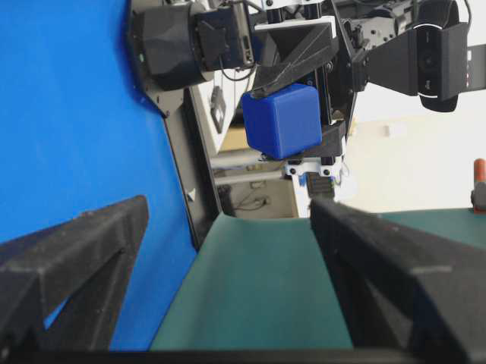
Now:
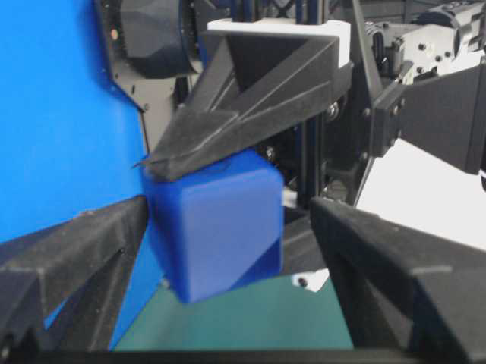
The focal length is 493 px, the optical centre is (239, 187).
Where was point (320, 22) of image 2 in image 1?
[318, 17]
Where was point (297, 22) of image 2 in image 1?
[306, 19]
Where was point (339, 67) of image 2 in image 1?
[333, 38]
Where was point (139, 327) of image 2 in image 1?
[182, 293]
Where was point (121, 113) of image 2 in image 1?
[150, 119]
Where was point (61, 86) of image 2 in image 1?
[111, 99]
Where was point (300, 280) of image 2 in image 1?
[325, 170]
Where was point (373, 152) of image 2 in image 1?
[356, 89]
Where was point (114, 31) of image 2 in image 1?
[141, 55]
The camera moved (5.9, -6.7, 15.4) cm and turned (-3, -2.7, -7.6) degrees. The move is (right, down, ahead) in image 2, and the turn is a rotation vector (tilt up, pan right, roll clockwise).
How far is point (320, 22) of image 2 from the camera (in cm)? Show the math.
Match in image 1: (318, 17)
Lens distortion: small
Without the rotation = (318, 17) rotated by (3, 2.7, 7.6) degrees = (368, 0)
Parallax in x = 368 − 320 = 48 px
Pixels from centre = 368 − 239 = 129 px
Depth = (focal length × move right − pixels from centre × move ahead) ÷ parallax = (493 × 5.9 − 129 × 15.4) ÷ 48 = (2908.7 − 1986.6) ÷ 48 = 922.1 ÷ 48 = 19.2 cm
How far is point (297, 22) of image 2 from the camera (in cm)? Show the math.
Match in image 1: (306, 19)
Lens distortion: small
Without the rotation = (306, 19) rotated by (3, 2.7, 7.6) degrees = (355, 0)
Parallax in x = 355 − 297 = 58 px
Pixels from centre = 355 − 239 = 116 px
Depth = (focal length × move right − pixels from centre × move ahead) ÷ parallax = (493 × 5.9 − 116 × 15.4) ÷ 58 = (2908.7 − 1786.4) ÷ 58 = 1122.3 ÷ 58 = 19.3 cm
